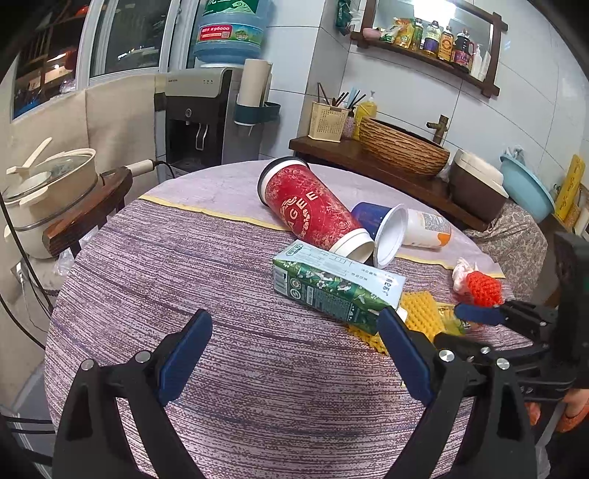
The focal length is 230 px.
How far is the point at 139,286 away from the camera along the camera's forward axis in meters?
0.197

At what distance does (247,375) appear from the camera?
16.2 centimetres

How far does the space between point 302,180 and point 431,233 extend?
0.224m

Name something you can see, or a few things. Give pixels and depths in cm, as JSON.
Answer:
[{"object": "green milk carton", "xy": [337, 286], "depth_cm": 18.4}, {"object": "red paper cup", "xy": [313, 210], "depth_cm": 25.4}]

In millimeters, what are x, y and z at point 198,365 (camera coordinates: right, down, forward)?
(-81, 98, 157)

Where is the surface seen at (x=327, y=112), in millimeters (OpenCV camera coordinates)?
(124, -522, 758)

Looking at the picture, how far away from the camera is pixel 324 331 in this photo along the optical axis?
208 mm

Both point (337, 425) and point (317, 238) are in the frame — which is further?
point (317, 238)

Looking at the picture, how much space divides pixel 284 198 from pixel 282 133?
676 mm

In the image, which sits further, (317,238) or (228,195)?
(228,195)

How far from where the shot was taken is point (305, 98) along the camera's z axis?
71.6cm

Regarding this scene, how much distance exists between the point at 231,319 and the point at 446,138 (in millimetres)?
1175

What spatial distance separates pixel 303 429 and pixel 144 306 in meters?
0.183

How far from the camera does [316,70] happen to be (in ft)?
2.189

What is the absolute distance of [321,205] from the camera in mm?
254

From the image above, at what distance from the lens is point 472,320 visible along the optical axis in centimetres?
17.0

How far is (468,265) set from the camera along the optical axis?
28.5 centimetres

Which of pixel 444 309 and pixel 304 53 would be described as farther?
pixel 304 53
